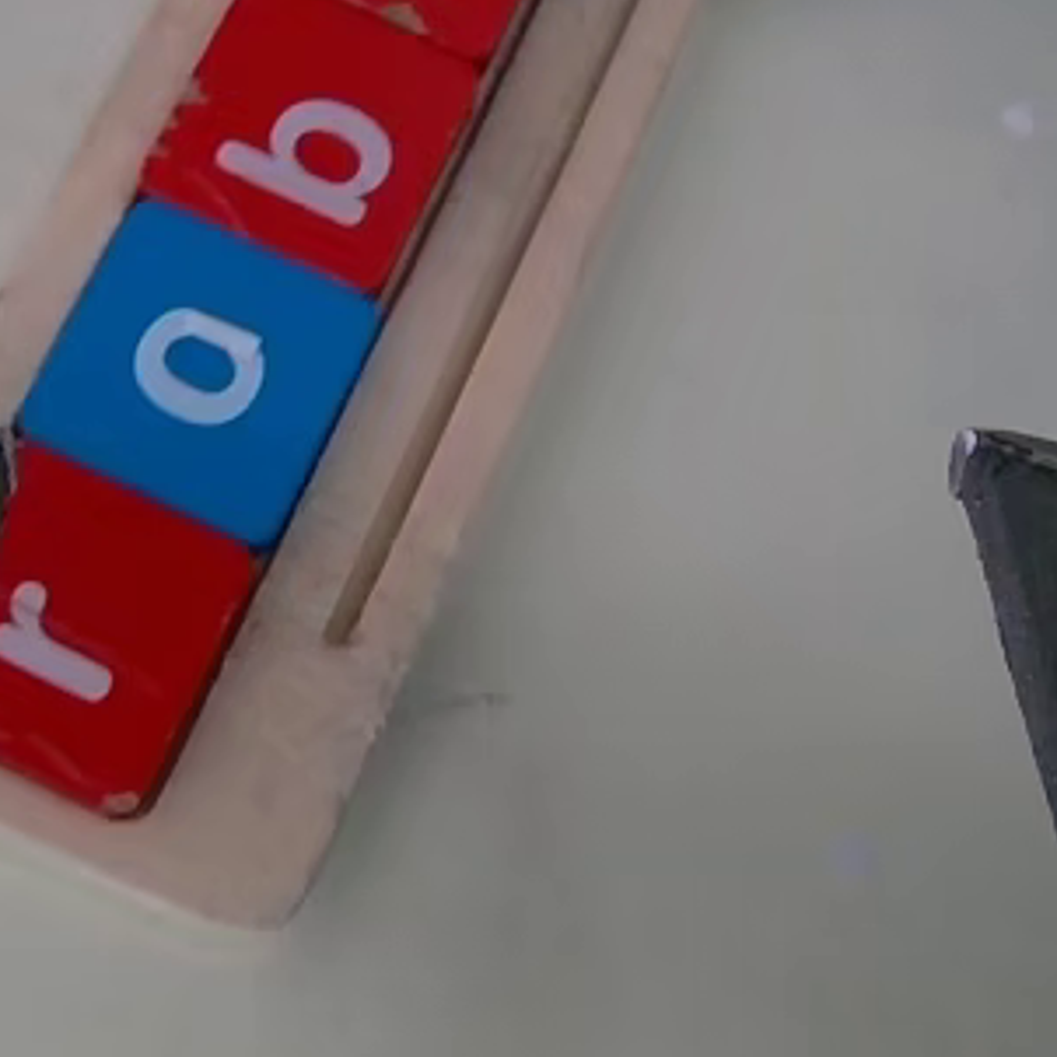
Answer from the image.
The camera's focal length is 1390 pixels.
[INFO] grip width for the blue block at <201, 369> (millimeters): 32
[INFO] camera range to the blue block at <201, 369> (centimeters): 15.3
